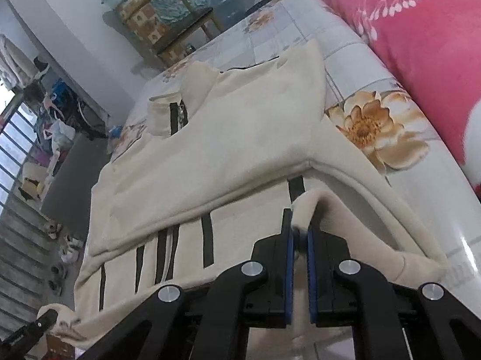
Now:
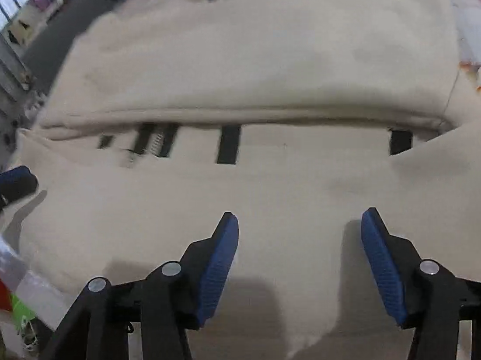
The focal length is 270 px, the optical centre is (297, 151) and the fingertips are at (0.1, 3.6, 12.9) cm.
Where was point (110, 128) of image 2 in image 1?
[140, 241]
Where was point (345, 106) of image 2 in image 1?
[258, 178]
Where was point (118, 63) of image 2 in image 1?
[128, 197]
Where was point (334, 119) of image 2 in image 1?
[256, 188]
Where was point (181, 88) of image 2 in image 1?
[172, 202]
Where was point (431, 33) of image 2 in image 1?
[306, 96]
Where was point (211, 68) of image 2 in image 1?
[185, 183]
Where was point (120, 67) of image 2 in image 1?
[131, 201]
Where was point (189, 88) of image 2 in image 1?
[176, 201]
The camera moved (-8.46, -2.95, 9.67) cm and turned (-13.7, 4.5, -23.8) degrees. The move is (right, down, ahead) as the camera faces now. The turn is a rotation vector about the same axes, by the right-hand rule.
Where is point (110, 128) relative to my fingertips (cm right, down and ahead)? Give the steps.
In image 1: (140, 241)
Lens distortion: too large to triangulate
Estimated depth ≈ 19.8 cm
Right of the camera ≈ -16.7 cm
Down from the camera ≈ -2.1 cm
Offset = (right, down, depth) - fingertips = (-16.7, -2.1, 19.8) - (0.1, 3.6, 12.9) = (-16.8, -5.7, 6.9) cm
Between the fingers? no
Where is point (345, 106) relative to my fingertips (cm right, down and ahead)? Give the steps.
In image 1: (258, 178)
Lens distortion: small
Corrected for the turn = (258, 178) rotated by (13.7, -4.5, 23.8) degrees = (242, 92)
Disparity in x = 242 - 345 = -103 px
Pixels from centre = 242 - 297 = -55 px
Depth = (focal length × move right - pixels from centre × move ahead) / disparity = (270 × (-8.46) - (-55) × 9.67) / (-103) = (-2284.2 - (-531.85)) / (-103) = -1752.35 / (-103) = 17.0 cm
Right of the camera = (x - centre x) × depth / focal length = (345 - 297) × 17.0 / 270 = 3.0 cm
Down from the camera = (y - centre y) × depth / focal length = (106 - 151) × 17.0 / 270 = -2.8 cm
Offset = (right, down, depth) - fingertips = (3.0, -2.8, 17.0) - (0.1, 3.6, 12.9) = (2.9, -6.4, 4.1) cm
Between the fingers? no
